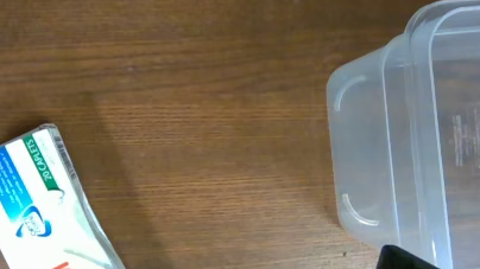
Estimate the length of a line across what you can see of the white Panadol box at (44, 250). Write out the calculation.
Actual size ~ 4.7 cm
Opposite edges: (11, 267), (98, 224)
Size in pixels = sqrt((98 - 11)**2 + (267 - 224)**2) = 97 px
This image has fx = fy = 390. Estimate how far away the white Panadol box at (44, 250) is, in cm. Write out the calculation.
Distance from the camera = focal length * actual size / size in pixels = 390 * 4.7 / 97 = 18.9 cm
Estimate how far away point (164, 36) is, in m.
0.240
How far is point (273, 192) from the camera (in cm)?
24.7
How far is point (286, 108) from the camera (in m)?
0.250
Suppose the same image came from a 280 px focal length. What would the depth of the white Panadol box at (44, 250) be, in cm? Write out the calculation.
Distance from the camera = focal length * actual size / size in pixels = 280 * 4.7 / 97 = 13.6 cm
